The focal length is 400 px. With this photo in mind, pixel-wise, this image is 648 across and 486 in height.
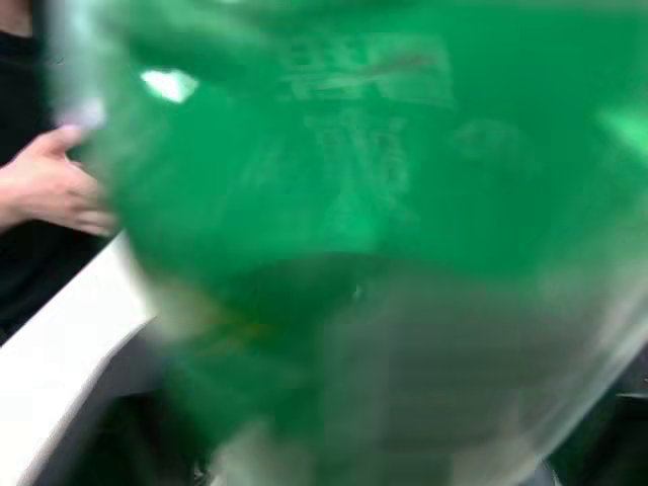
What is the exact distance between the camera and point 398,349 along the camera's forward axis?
0.063 metres

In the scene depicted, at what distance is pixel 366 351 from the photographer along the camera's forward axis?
0.203 feet

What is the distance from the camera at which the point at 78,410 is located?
0.203 feet

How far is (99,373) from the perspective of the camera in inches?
2.55
